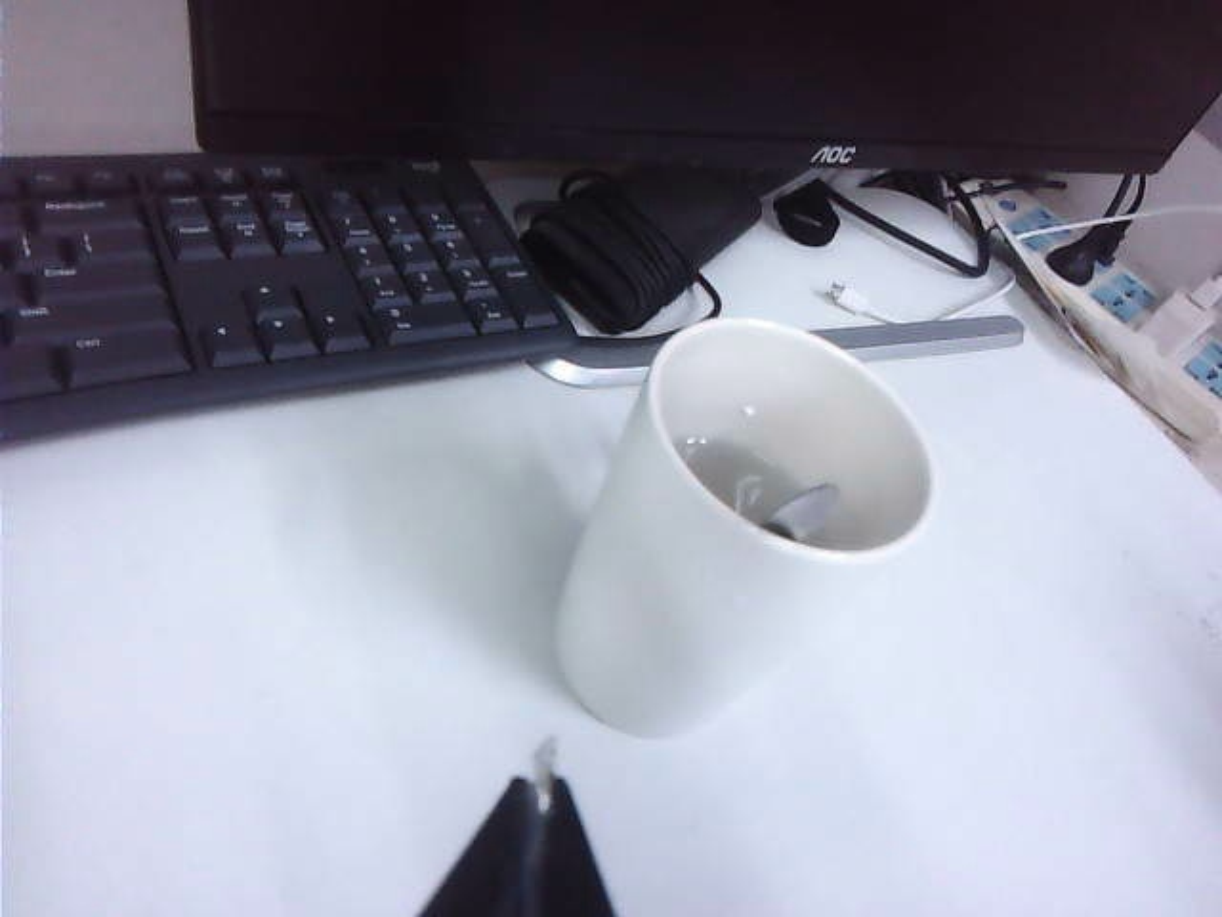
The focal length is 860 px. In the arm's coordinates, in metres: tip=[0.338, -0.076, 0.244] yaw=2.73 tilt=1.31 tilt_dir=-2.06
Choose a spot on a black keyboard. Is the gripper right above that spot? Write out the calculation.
Black keyboard: pixel (172, 281)
Where the gripper would land: below the image
Error right in the image ≈ -0.130 m
Error up in the image ≈ 0.230 m
Image right, in the arm's axes = (cos(yaw), sin(yaw)) = (cos(2.73), sin(2.73)) = (-0.916, 0.400)
Image up, in the arm's axes = (-sin(yaw), cos(yaw)) = (-0.400, -0.916)
Move = error right * image right + error up * image up = -0.130 * (-0.916, 0.400) + 0.230 * (-0.400, -0.916) = (0.027, -0.263) m
New position = tip + move = (0.338, -0.076) + (0.027, -0.263) = (0.365, -0.339) m
Length of the move = sqrt(0.027^2 + (-0.263)^2) = 0.264 m
Lined up (within 0.02 m)? 0.264 >= 0.02, so no
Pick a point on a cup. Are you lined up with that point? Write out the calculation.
Cup: pixel (684, 600)
Where the gripper would land: below the image
Error right in the image ≈ 0.046 m
Error up in the image ≈ 0.091 m
Image right, in the arm's axes = (cos(yaw), sin(yaw)) = (cos(2.73), sin(2.73)) = (-0.916, 0.400)
Image up, in the arm's axes = (-sin(yaw), cos(yaw)) = (-0.400, -0.916)
Move = error right * image right + error up * image up = 0.046 * (-0.916, 0.400) + 0.091 * (-0.400, -0.916) = (-0.079, -0.065) m
New position = tip + move = (0.338, -0.076) + (-0.079, -0.065) = (0.259, -0.141) m
Length of the move = sqrt((-0.079)^2 + (-0.065)^2) = 0.102 m
Lined up (within 0.02 m)? 0.102 >= 0.02, so no
